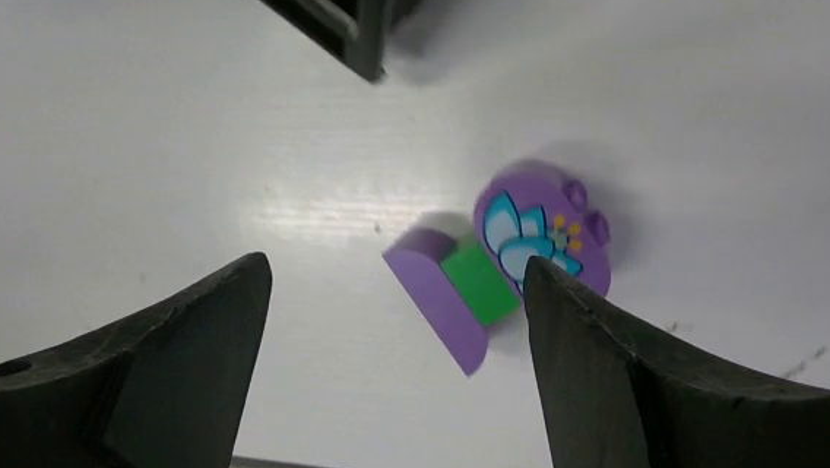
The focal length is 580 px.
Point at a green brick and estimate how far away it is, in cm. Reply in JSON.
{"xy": [472, 274], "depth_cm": 23.3}
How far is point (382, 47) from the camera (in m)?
0.202
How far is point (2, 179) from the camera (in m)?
0.333
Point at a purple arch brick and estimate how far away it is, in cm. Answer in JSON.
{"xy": [418, 253], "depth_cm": 23.9}
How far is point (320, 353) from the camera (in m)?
0.298
